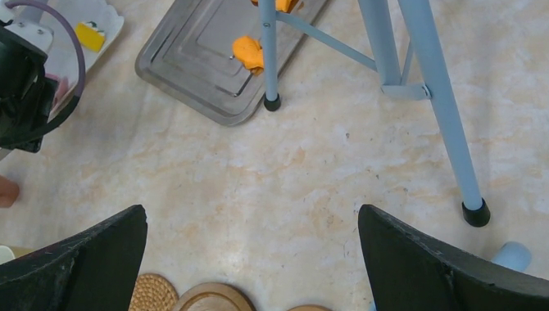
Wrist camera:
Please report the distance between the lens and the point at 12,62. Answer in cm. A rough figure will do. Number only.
32
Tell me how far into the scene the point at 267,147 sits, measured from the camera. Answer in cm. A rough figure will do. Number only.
42
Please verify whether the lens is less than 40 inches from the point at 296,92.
Yes.
